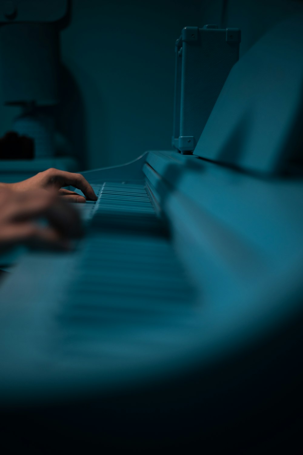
distance from camera to the piano keyboard located at (x=125, y=263) (meters):
1.60
the surface at (x=300, y=95) depth from viewpoint (meters):
1.88
sensor-to-surface at (x=184, y=388) distance (meters):
1.15
real distance the surface at (x=184, y=388) to the piano keyboard located at (x=125, y=263) (meters):
0.52
depth to the surface at (x=292, y=377) (meters):
1.18
sensor-to-surface at (x=65, y=320) distance (meters):
1.28
